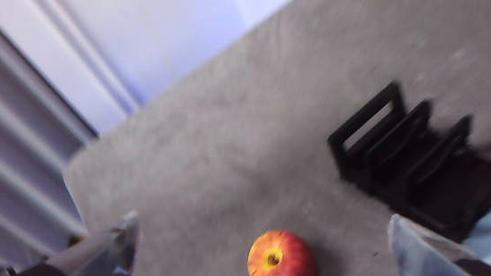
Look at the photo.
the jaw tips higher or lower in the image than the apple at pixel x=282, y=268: higher
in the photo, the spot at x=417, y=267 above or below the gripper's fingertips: below
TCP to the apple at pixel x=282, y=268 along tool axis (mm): 213
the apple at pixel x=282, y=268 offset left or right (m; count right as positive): +0.016
